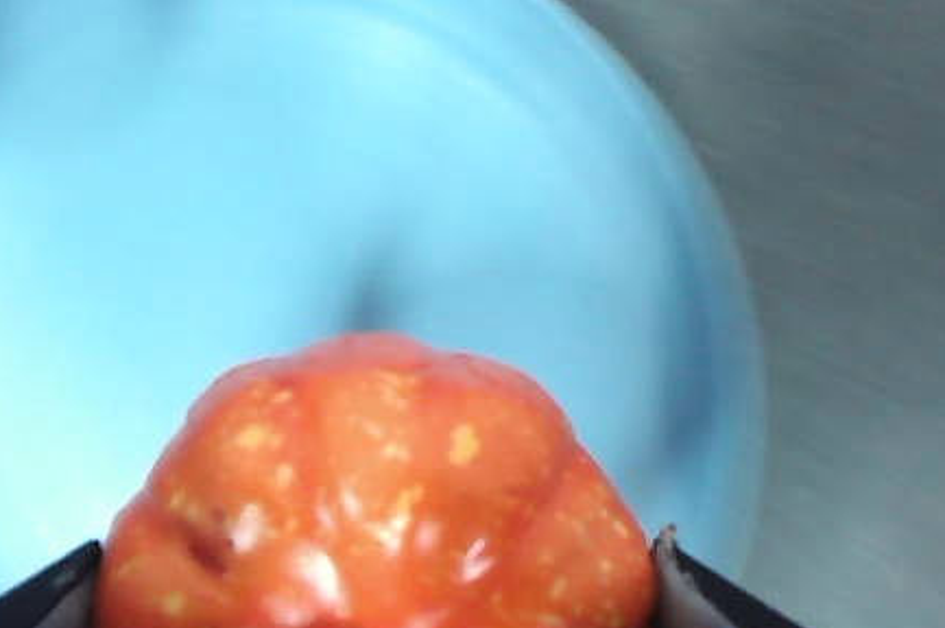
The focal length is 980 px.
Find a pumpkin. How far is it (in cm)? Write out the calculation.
Position in the image: (383, 611)
Edge pixels: (99, 619), (649, 619)
Span in pixels = 649 - 99 = 550 px
Real span: about 6.5 cm
Depth = focal length * real span / span in pixels = 980 * 6.5 / 550 = 11.6 cm
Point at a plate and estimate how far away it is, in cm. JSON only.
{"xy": [232, 251], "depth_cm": 22.2}
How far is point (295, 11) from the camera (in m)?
0.217
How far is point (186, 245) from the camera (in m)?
0.222
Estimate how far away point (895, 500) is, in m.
0.231
